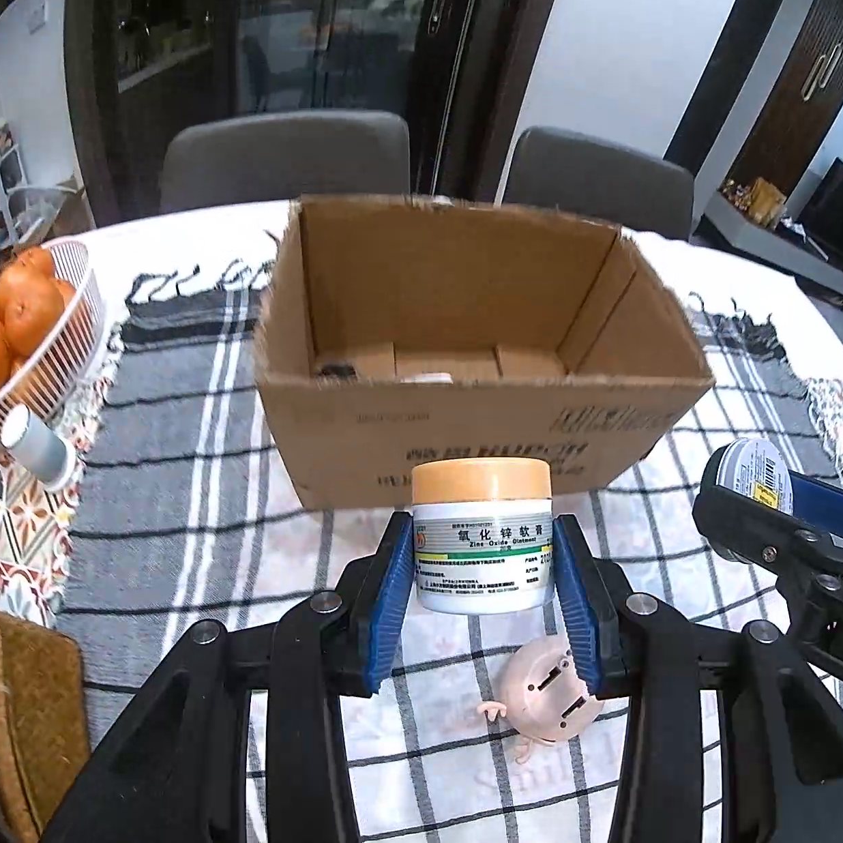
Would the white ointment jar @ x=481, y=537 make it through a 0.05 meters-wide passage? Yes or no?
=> yes
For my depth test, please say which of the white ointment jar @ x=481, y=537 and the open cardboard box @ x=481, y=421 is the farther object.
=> the open cardboard box
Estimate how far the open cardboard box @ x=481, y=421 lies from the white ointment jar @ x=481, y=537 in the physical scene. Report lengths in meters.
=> 0.097 meters
